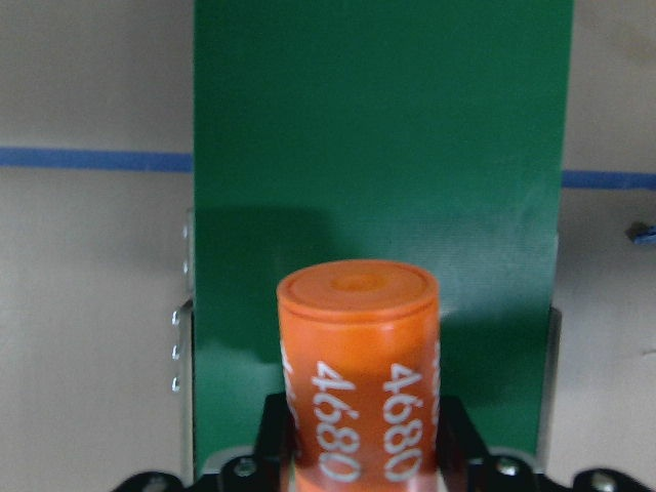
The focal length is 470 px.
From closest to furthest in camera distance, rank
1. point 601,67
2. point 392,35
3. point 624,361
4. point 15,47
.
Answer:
point 392,35
point 15,47
point 601,67
point 624,361

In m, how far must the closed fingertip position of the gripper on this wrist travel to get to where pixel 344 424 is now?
0.035

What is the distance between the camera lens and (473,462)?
117mm

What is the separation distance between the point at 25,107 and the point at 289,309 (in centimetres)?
20.6

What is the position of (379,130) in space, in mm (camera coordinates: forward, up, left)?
(188, 45, -19)

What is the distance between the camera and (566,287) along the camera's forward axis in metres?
0.280

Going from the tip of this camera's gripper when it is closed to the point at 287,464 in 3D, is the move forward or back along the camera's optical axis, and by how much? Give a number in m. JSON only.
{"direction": "back", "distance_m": 0.024}

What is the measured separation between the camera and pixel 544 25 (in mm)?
188

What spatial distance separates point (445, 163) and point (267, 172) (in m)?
0.072

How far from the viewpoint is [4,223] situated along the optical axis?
9.82 inches

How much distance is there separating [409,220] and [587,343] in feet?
0.552

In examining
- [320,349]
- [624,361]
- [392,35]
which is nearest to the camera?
[320,349]

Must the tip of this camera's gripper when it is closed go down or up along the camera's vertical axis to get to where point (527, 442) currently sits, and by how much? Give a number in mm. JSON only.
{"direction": "down", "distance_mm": 29}

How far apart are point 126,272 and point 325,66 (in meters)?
0.157

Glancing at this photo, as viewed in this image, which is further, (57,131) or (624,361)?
(624,361)

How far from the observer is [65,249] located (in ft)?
0.832

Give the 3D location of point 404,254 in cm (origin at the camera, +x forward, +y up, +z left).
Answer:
(19.5, -0.4, -3.0)

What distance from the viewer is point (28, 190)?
0.814 feet

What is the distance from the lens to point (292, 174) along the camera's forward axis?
0.612 feet

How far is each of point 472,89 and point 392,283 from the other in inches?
3.80

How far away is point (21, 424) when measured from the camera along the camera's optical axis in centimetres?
26.3

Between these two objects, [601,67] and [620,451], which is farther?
[620,451]

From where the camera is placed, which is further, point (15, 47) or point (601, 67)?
point (601, 67)

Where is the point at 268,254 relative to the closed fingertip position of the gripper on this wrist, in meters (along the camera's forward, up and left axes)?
(0.029, 0.055, 0.038)

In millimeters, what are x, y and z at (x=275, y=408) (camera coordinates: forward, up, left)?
(145, -50, 17)

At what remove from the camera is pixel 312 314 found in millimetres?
124

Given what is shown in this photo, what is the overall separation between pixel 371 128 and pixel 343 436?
115 millimetres
